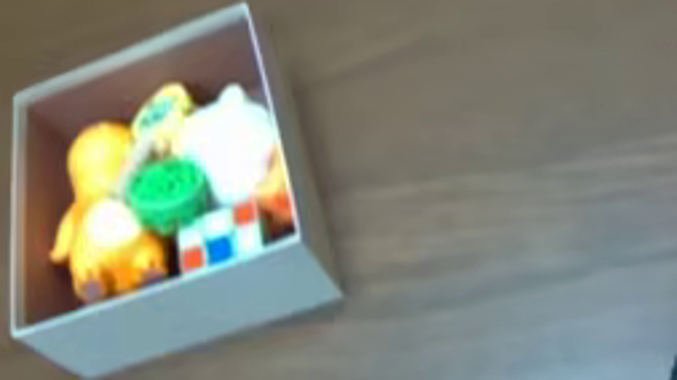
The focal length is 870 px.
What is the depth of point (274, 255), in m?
0.502
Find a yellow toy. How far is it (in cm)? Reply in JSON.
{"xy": [116, 255], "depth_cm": 57.1}
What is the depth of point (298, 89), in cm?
67.7
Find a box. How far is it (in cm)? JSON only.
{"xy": [210, 303], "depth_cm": 53.8}
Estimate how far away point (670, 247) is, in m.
0.506
